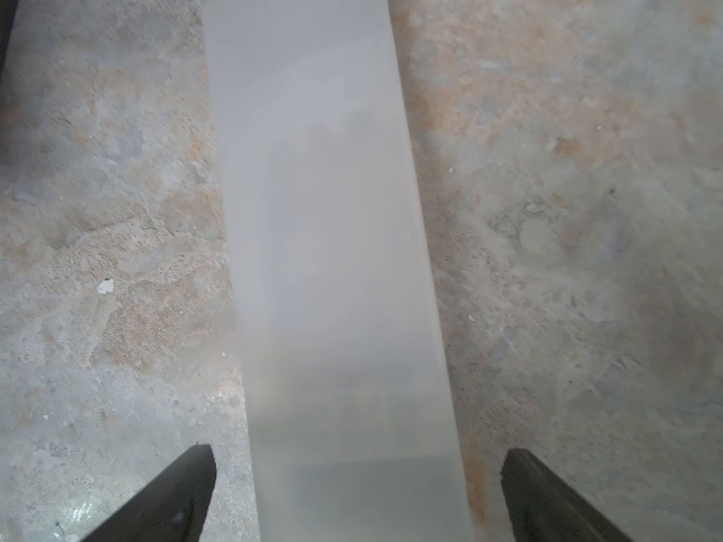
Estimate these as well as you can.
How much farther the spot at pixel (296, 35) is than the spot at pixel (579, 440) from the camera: 3 cm.
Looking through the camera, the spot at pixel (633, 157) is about 11 cm away.
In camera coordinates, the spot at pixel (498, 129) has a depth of 12 cm.
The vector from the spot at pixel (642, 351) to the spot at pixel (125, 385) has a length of 21 cm.
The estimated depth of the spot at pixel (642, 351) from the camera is 11 cm.
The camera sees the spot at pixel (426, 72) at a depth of 13 cm.
